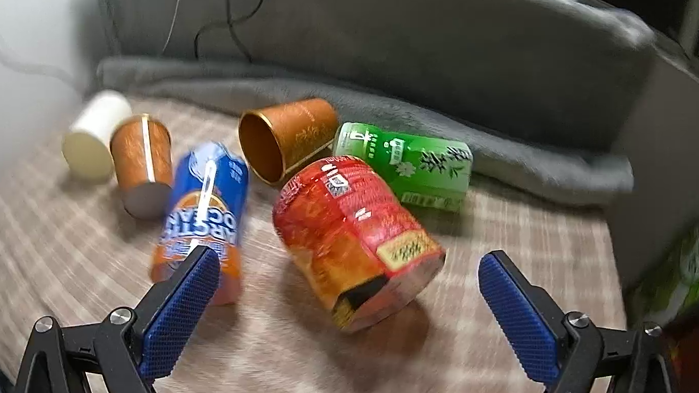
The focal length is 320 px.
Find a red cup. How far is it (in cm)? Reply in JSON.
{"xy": [355, 232], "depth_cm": 16.8}
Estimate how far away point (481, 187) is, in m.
0.305
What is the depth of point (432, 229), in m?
0.266
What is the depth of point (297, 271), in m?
0.231
